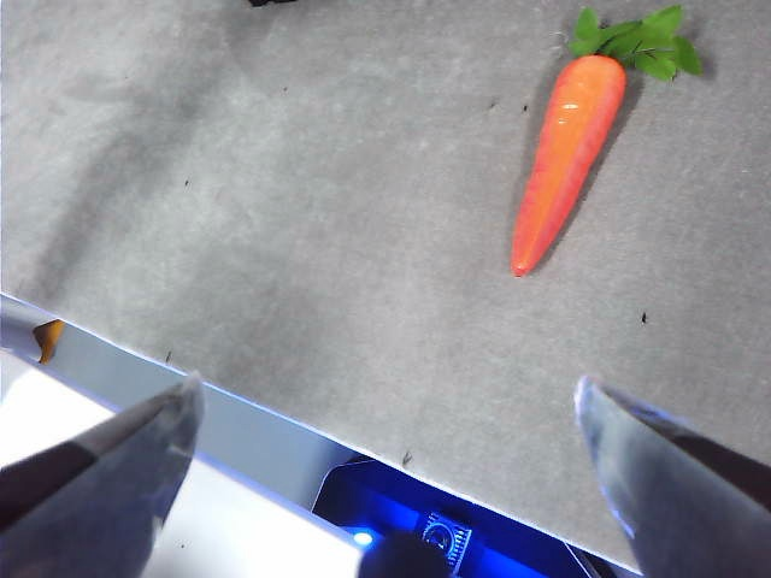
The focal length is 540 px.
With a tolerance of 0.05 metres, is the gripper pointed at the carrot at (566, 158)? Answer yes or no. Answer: no
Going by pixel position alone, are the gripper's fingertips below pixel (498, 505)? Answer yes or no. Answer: No.
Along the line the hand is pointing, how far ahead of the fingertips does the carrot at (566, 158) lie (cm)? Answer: About 21.6 centimetres along the axis.
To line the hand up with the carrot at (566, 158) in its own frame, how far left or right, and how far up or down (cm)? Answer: Move the gripper 10.3 centimetres right and 2.7 centimetres up.
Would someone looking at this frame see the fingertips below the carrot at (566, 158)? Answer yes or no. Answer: Yes.
